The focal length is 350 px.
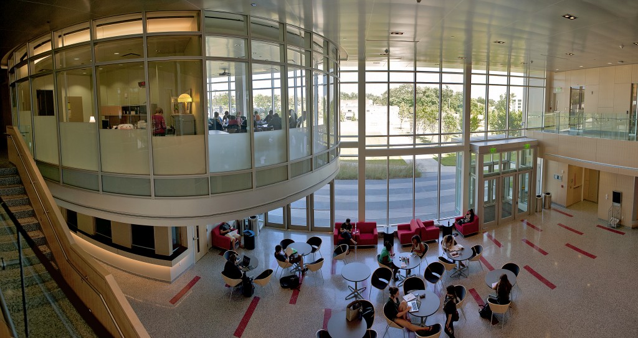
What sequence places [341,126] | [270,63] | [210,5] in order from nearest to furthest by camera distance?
[210,5]
[270,63]
[341,126]

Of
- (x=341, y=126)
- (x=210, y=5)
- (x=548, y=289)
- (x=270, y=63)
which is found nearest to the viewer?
(x=210, y=5)

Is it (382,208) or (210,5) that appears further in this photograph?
(382,208)

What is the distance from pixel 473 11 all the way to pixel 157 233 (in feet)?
31.8

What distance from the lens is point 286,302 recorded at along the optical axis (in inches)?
357

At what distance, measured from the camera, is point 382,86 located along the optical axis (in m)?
14.2

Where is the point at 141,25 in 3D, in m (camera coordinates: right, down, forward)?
(-3.39, -2.74, 6.73)

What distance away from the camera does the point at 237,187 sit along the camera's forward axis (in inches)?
284

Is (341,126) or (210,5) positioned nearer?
(210,5)

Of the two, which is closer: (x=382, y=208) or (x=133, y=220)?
(x=133, y=220)

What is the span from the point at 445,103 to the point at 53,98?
13.3m

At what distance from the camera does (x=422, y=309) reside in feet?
24.6

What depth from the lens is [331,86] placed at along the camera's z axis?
1041 centimetres

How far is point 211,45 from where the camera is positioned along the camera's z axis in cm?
677

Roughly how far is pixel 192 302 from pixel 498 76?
15513 mm

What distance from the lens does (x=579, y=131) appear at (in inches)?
588

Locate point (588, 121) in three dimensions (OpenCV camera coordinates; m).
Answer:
(11.01, -1.96, 14.45)

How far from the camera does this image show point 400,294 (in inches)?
364

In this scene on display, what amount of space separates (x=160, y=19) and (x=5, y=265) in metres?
4.82

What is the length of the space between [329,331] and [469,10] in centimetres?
680

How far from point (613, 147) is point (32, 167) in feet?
59.4

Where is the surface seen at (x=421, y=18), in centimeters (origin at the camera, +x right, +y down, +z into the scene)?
(220, -323, 760)

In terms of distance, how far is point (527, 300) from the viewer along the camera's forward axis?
8.85 metres
